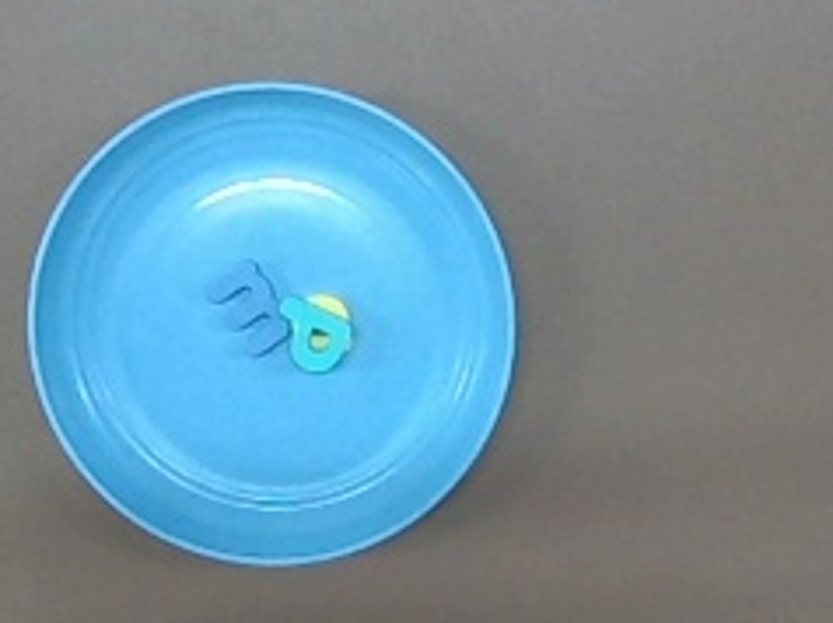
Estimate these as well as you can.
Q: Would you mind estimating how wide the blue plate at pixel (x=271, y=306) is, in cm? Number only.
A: 19.8
